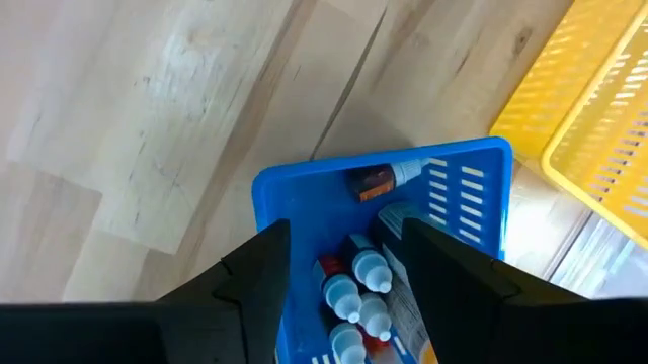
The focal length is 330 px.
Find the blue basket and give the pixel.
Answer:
(305,176)

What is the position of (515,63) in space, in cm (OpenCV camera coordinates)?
(11.8, -7.2, 19.9)

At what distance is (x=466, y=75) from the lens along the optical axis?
0.634 ft

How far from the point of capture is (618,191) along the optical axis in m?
0.210

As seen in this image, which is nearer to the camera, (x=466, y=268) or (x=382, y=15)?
(x=466, y=268)

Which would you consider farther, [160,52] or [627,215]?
[627,215]

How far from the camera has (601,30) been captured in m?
0.159

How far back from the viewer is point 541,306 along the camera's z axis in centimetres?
5.4

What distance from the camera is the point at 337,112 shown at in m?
0.181

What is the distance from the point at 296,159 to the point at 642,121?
0.229 meters

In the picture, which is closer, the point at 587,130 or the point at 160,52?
the point at 160,52

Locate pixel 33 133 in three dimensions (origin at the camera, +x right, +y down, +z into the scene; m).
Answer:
(-0.132, -0.022, 0.150)

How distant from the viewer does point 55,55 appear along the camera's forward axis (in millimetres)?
144

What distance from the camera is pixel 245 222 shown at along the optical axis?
184mm

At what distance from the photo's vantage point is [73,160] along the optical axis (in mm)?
157

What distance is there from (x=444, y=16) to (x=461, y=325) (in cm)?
16.8

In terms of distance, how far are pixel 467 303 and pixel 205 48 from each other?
153 mm

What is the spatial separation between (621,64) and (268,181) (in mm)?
247
